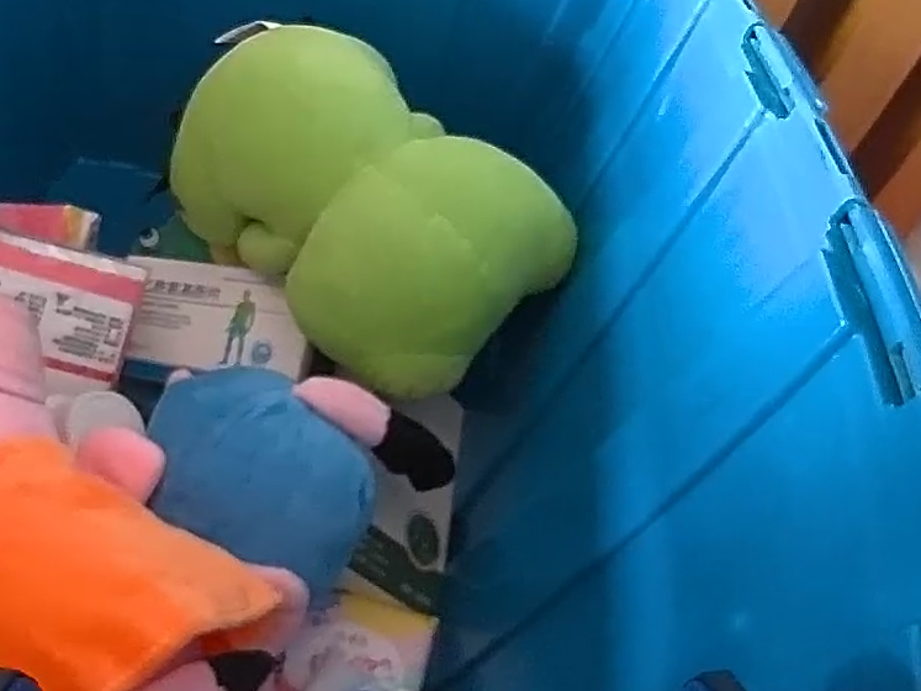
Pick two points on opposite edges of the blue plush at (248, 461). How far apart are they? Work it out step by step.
Physical size ≈ 10.1 cm
Opposite edges: (154, 407), (367, 531)
Apparent size = √((367 - 154)² + (531 - 407)²) = 246 px
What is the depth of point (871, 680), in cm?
11.8
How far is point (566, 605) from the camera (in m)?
0.253
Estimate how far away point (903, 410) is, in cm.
13.0
